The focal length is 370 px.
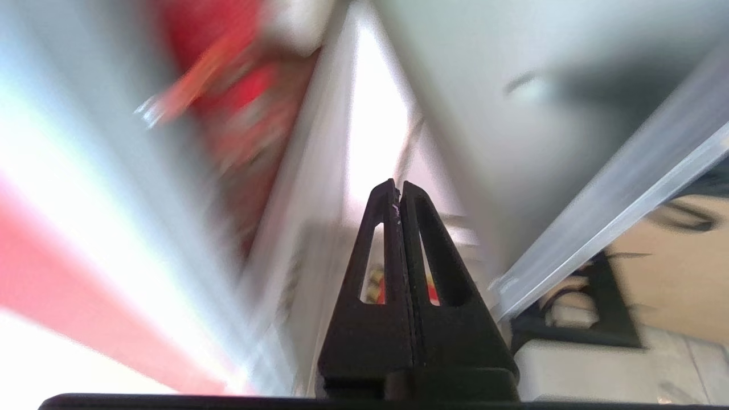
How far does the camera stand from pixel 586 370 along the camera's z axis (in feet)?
1.283

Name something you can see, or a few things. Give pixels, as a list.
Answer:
- silver frame bar (626, 210)

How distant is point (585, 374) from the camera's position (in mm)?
389

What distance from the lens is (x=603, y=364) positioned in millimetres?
401

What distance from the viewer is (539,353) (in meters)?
0.388

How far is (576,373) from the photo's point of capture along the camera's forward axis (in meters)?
0.386
